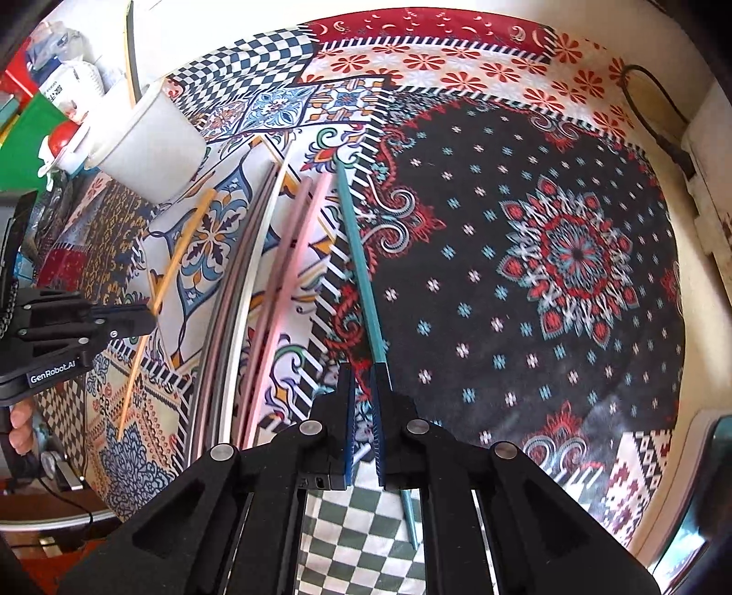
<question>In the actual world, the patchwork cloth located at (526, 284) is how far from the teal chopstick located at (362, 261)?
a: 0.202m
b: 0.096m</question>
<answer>b: 0.096m</answer>
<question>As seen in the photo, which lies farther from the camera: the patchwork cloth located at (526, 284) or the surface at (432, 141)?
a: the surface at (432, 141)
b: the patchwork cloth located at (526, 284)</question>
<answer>a: the surface at (432, 141)</answer>
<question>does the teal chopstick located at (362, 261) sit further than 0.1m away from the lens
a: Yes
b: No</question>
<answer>a: Yes</answer>
